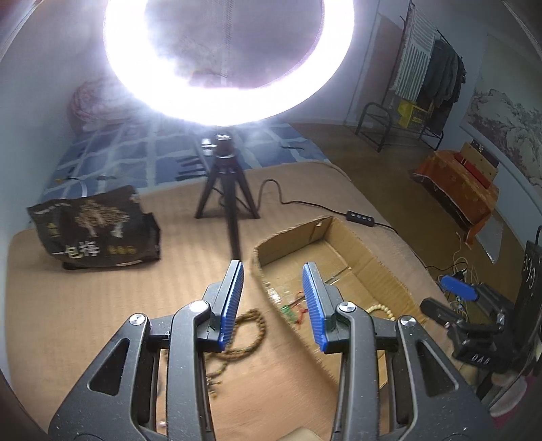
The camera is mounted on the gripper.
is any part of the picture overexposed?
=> yes, the ring light is blown out to white
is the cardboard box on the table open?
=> yes, it's open
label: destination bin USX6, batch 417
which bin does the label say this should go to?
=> it should go to bin USX6.
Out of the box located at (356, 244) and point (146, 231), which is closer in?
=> point (146, 231)
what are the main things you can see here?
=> ring light on a tripod, open cardboard box, dark pouch, cables, bed, gripper
